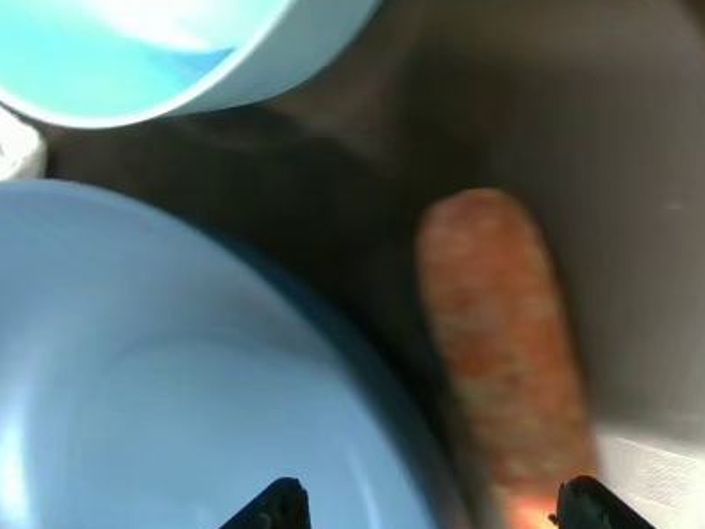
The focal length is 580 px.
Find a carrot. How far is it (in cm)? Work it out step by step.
Location: (489, 290)
Edges: (468, 421), (581, 388)
Apparent size = sqrt((581 - 468)^2 + (421 - 388)^2) = 118 px
Actual size: about 2.4 cm
Depth = focal length * actual size / apparent size = 580 * 2.4 / 118 = 11.8 cm
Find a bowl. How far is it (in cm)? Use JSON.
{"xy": [100, 381], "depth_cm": 16.0}
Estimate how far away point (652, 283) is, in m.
0.124
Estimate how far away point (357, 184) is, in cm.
14.3
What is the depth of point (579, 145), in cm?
12.5
